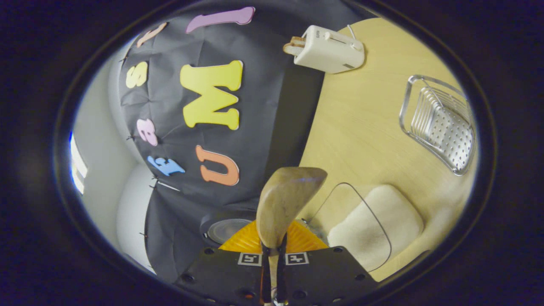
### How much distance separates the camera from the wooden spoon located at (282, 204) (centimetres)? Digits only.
8.4

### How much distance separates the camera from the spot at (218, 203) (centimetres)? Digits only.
106.8

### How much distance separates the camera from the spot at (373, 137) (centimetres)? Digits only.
25.3

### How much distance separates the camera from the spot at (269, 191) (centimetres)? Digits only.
8.4

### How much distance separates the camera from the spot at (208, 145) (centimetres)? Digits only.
70.4

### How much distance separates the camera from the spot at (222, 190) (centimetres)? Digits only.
98.5

